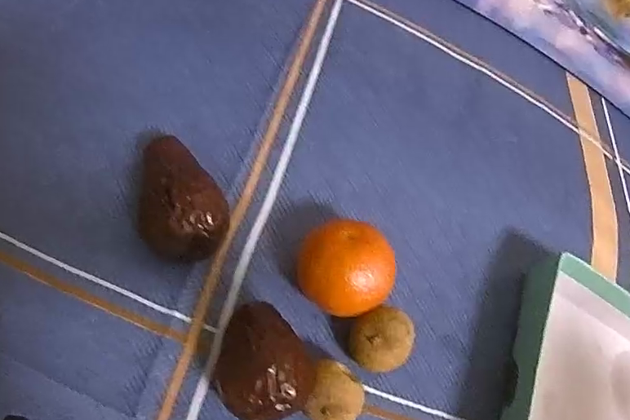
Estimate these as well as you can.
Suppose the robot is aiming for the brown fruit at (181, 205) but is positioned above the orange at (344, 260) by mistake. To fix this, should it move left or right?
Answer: Left.
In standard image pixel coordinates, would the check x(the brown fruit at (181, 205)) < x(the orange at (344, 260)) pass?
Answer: Yes.
